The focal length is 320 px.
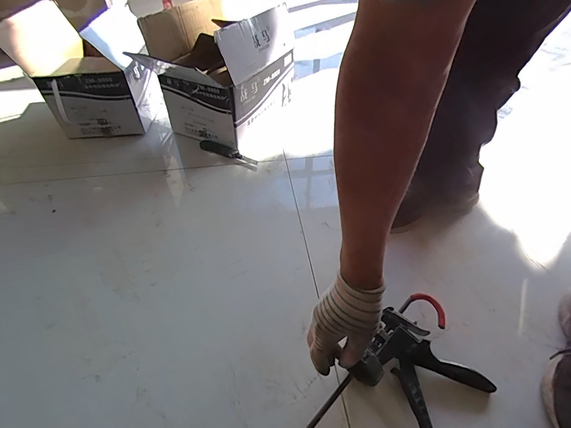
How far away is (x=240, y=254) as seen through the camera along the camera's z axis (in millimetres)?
662

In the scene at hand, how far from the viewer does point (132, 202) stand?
0.803m

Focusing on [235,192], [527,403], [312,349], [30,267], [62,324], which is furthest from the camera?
[235,192]

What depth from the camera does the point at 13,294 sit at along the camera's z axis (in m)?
0.576

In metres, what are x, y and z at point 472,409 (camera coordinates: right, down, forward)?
(0.266, 0.279, 0.463)

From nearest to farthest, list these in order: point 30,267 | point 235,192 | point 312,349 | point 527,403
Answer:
point 312,349, point 527,403, point 30,267, point 235,192

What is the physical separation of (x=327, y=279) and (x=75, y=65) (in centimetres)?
95.3

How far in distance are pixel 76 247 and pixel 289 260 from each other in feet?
1.515

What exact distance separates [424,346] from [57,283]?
0.664 meters

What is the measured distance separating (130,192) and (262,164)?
353mm

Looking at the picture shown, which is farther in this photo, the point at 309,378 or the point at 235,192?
the point at 235,192

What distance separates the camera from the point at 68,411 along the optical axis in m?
0.453

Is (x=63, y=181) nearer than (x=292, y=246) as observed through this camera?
No

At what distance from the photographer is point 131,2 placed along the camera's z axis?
5.198 feet

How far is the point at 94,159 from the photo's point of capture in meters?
0.876

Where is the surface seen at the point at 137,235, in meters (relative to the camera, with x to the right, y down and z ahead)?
(-0.324, 0.048, 0.694)

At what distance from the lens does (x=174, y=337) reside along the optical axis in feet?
1.767

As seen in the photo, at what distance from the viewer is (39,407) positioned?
0.452 metres

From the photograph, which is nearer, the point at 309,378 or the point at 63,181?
the point at 309,378

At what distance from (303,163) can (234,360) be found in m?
0.536

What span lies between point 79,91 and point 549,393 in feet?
3.965

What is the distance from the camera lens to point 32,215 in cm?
75.8

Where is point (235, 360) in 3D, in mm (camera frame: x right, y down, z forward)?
(-81, 237, 516)
